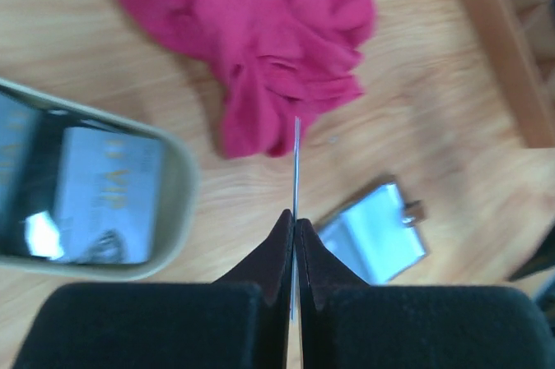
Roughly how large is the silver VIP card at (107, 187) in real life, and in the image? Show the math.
True span ≈ 8.6 cm
Edge pixels: (96, 263), (116, 132)
Apparent span = sqrt((116 - 96)^2 + (263 - 132)^2) = 133 px
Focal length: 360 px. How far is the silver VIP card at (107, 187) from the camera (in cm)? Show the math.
Distance from the camera = focal length * true span / apparent span = 360 * 8.6 / 133 = 23.3 cm
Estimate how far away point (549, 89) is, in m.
0.518
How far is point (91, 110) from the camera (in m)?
0.214
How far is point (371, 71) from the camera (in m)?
0.378
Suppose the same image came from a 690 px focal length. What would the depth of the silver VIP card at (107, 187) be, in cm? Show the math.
Distance from the camera = focal length * true span / apparent span = 690 * 8.6 / 133 = 44.6 cm
